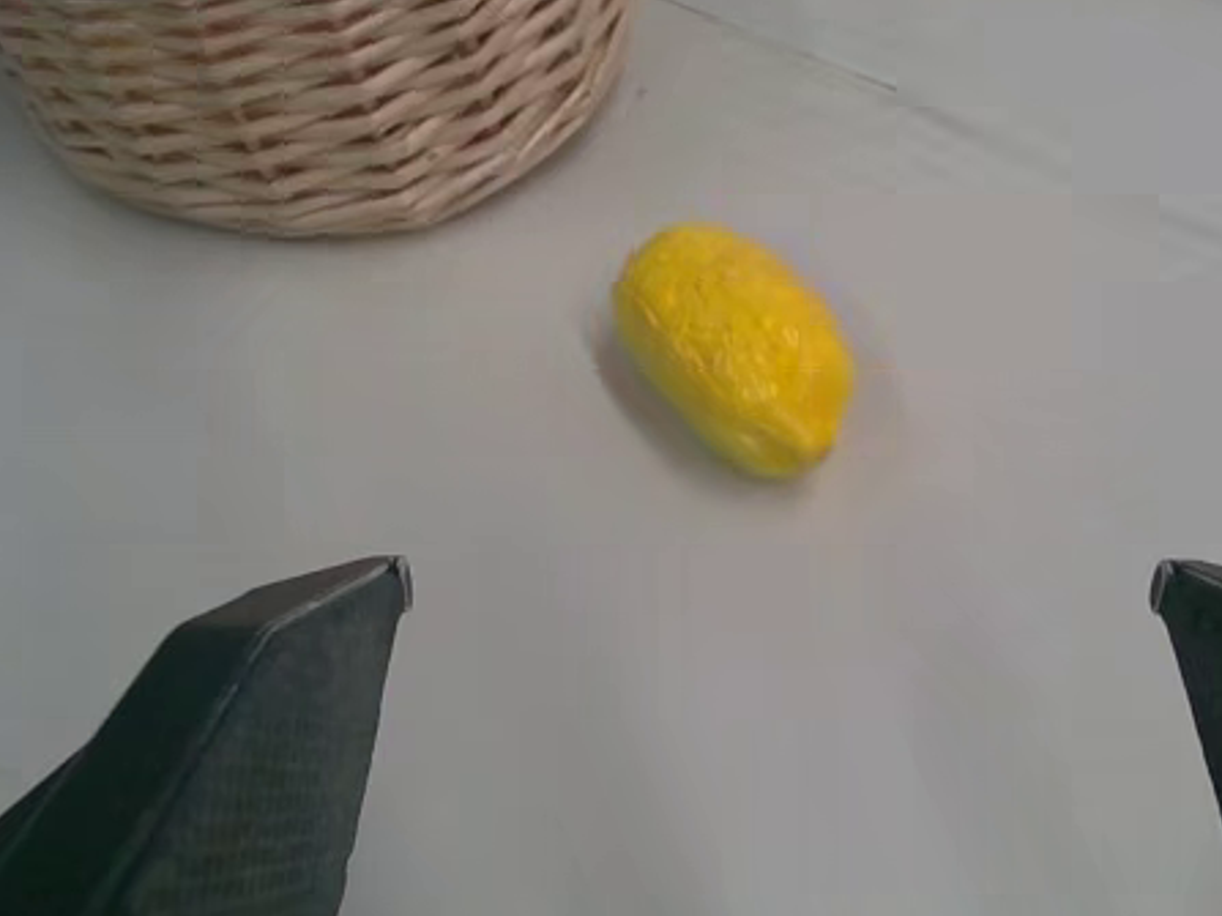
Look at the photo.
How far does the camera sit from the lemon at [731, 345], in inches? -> 9.8
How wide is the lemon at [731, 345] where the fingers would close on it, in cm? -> 4.6
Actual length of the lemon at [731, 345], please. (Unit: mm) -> 71
